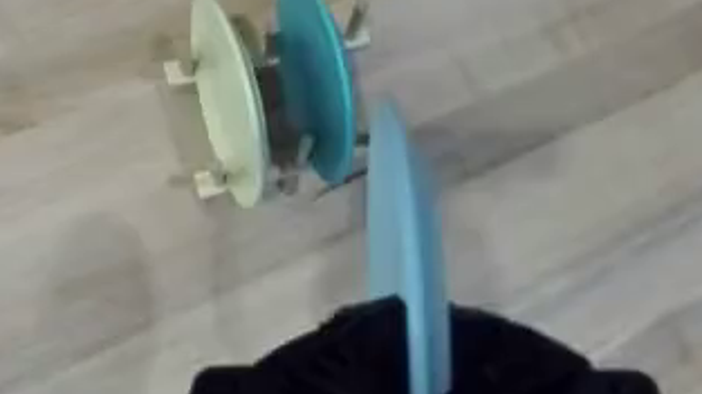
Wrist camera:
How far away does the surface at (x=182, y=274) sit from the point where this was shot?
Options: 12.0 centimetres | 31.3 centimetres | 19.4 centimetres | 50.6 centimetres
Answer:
50.6 centimetres
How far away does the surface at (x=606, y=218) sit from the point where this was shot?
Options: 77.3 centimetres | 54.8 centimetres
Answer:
54.8 centimetres
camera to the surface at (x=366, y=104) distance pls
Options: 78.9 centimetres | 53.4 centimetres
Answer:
53.4 centimetres
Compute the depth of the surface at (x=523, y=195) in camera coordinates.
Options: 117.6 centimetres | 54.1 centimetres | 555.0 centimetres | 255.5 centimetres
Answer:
54.1 centimetres
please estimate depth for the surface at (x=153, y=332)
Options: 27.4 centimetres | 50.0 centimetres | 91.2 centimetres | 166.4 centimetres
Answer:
50.0 centimetres
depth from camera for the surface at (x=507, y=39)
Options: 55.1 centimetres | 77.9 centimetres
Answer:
55.1 centimetres
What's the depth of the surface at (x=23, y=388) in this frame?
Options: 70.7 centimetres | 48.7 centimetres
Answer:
48.7 centimetres
